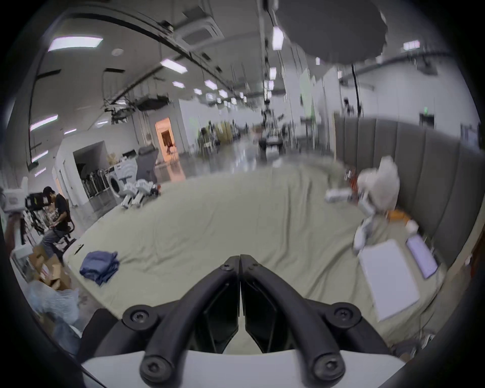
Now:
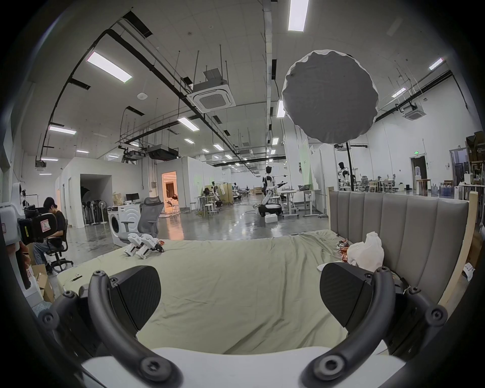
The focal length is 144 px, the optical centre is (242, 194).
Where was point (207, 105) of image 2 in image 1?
[192, 42]
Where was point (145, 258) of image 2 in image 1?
[141, 205]
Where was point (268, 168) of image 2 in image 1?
[267, 101]
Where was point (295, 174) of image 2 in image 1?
[296, 107]
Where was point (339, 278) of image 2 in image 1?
on the gripper
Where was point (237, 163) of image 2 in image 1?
[233, 99]
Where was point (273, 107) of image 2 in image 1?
[268, 39]
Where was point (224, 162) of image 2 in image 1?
[219, 101]
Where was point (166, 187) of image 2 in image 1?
[162, 136]
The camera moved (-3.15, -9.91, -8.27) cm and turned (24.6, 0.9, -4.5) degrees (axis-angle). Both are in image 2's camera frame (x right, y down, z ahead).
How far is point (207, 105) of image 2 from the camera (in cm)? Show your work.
Same point in image 1: (192, 42)
Lens distortion: too large to triangulate
Estimated depth: about 333.5 cm
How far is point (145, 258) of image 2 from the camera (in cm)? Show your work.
Same point in image 1: (141, 205)
Lens distortion: too large to triangulate
Estimated depth: about 87.6 cm
